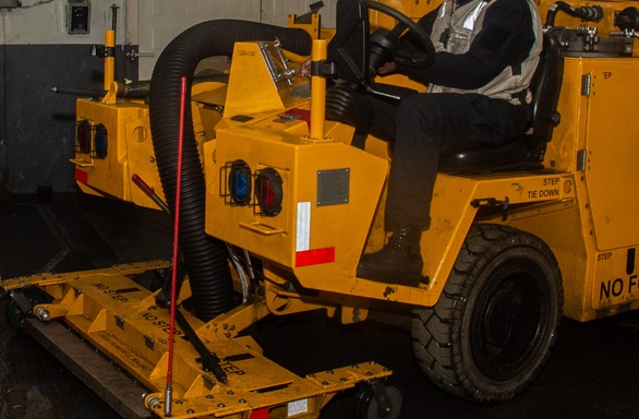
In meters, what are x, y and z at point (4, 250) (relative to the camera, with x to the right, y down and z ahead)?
(-2.44, 0.32, 7.92)

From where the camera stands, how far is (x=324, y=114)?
13.9ft

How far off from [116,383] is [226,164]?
1137mm

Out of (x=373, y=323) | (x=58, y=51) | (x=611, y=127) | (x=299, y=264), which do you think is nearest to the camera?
(x=299, y=264)

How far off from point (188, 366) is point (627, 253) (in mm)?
2455

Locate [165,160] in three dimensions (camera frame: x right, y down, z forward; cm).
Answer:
(-72, -23, 475)

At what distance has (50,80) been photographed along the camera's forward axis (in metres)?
10.4

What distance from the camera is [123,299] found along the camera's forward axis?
5.46 meters

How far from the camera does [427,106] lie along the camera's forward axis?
14.9ft

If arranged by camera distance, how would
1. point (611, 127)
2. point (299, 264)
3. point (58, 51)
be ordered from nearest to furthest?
point (299, 264)
point (611, 127)
point (58, 51)

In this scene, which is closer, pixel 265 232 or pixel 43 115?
pixel 265 232

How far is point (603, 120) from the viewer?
514 centimetres

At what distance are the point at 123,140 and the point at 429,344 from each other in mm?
1847

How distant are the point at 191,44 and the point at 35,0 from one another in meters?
5.87

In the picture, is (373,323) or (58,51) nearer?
(373,323)

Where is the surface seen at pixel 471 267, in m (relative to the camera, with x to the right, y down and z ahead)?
(0.71, 0.27, 4.79)

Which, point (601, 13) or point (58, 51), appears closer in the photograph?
point (601, 13)

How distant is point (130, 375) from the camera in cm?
480

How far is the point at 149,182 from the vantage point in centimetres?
531

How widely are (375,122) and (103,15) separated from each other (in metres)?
6.46

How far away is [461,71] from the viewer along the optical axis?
4685mm

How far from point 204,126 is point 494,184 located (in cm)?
157

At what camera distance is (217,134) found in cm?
448
